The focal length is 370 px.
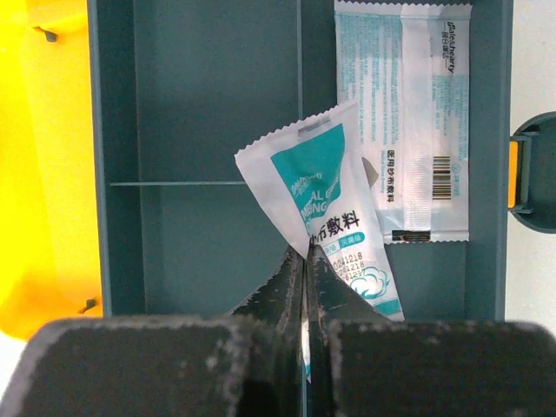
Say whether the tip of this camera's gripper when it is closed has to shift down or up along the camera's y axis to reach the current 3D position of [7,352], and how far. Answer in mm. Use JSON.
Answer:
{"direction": "down", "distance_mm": 126}

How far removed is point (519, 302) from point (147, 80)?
0.296 m

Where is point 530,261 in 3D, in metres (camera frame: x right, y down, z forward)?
(0.186, 0.039, 0.260)

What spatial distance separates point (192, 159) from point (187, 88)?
0.127ft

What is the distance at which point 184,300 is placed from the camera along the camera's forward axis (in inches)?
8.81

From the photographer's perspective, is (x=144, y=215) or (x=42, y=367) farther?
(x=144, y=215)

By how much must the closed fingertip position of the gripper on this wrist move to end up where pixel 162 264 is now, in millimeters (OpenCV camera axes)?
(-78, 15, 74)

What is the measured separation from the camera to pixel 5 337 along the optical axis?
0.390m

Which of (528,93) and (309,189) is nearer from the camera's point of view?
(309,189)

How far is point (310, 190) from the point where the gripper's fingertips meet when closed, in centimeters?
3.1

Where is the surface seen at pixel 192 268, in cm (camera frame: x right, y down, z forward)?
(-4.9, 3.5, 22.1)

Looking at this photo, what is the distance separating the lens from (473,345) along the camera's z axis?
0.032 m

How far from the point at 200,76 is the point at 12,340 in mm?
351

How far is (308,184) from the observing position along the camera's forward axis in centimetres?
12.8

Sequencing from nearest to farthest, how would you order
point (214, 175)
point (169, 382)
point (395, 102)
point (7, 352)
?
point (169, 382) → point (395, 102) → point (214, 175) → point (7, 352)

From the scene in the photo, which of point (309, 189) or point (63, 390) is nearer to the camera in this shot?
point (63, 390)

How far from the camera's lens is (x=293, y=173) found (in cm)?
12.4

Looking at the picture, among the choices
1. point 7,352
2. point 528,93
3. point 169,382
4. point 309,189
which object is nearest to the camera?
point 169,382

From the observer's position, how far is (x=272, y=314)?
81 mm

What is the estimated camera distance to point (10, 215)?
290 millimetres

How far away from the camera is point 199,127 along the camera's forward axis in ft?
0.685

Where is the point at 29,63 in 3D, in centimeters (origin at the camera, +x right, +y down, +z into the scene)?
(-19.1, -11.1, 30.1)

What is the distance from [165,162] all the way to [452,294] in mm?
174

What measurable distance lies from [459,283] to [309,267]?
12.0cm

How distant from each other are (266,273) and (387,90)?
0.120 metres

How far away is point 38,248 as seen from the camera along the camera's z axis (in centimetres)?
31.2

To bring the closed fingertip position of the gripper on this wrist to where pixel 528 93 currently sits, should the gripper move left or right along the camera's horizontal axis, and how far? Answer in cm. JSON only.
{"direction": "right", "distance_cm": 16.1}
